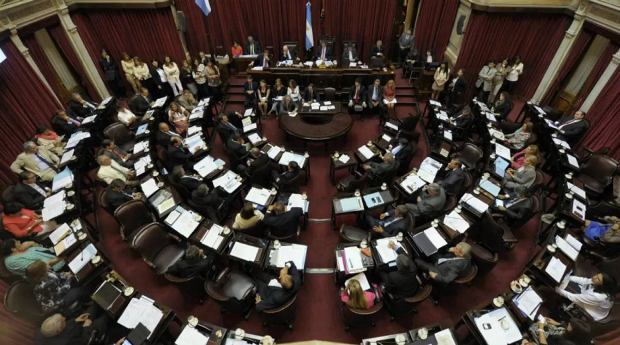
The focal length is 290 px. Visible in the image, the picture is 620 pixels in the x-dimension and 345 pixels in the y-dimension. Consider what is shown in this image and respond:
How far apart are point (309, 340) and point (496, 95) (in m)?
10.4

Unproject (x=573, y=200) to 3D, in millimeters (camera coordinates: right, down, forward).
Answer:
(5290, 561, 5879)

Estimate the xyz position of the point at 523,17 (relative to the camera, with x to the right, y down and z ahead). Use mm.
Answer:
(6842, -4976, 9391)

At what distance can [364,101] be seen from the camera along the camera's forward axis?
32.6 ft

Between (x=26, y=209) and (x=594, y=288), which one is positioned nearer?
(x=594, y=288)

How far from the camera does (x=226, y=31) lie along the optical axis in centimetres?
1216

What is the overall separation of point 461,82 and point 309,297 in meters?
8.31

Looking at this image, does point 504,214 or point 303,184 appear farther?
point 303,184

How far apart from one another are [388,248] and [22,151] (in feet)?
31.3

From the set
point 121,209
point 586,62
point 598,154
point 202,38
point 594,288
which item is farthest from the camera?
point 202,38

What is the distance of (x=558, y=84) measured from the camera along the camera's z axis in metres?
9.63

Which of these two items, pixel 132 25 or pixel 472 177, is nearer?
pixel 472 177

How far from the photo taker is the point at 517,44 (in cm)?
992

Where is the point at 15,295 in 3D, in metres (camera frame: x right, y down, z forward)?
(-4.41, 1.84, 4.39)

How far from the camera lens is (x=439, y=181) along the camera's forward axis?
6582 mm

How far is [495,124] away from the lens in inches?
326

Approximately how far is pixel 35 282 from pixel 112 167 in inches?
109

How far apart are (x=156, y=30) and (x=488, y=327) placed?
1303 cm

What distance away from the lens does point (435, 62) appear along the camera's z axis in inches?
435

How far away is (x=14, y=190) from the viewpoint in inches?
240

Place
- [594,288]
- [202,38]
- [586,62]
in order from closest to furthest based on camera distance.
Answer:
[594,288], [586,62], [202,38]

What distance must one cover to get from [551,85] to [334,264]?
31.6ft

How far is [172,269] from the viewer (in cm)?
477
